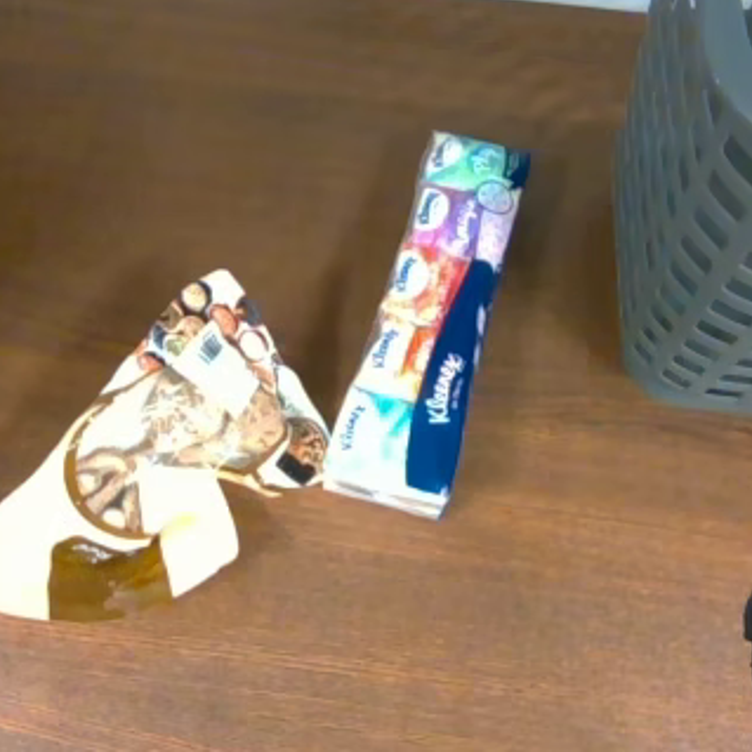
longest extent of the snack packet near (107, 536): 191 mm
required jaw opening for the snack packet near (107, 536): 117 mm
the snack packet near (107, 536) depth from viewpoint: 423 mm
